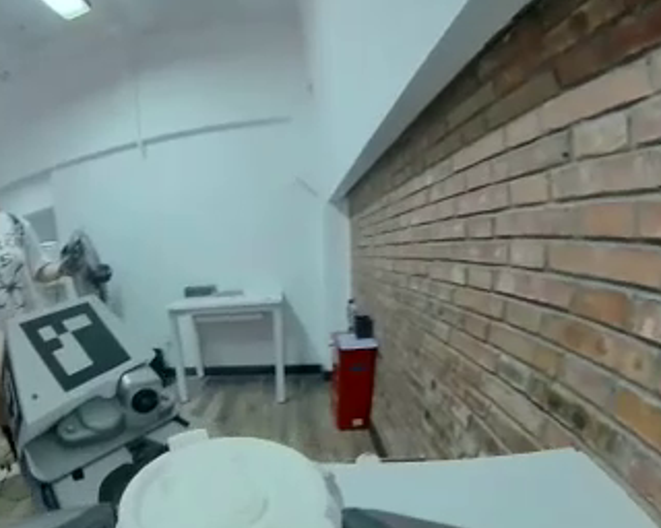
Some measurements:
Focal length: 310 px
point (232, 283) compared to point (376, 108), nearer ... Point (376, 108).
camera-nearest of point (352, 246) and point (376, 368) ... Point (376, 368).
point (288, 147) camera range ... 2.5 m.
